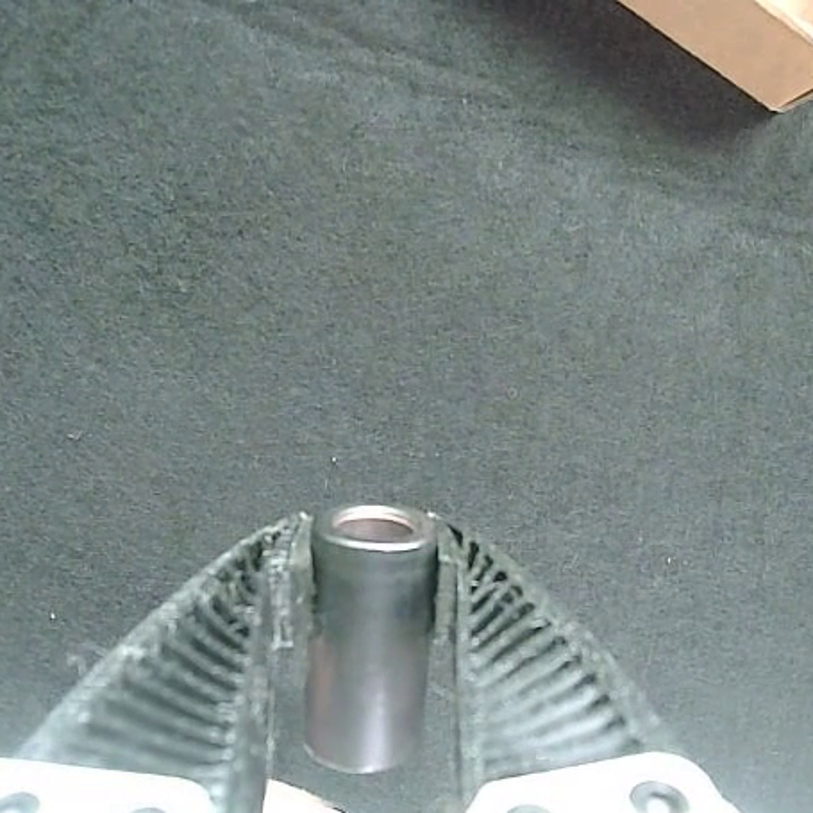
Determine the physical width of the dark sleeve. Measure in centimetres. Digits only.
1.8
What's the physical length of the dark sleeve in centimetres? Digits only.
4.1
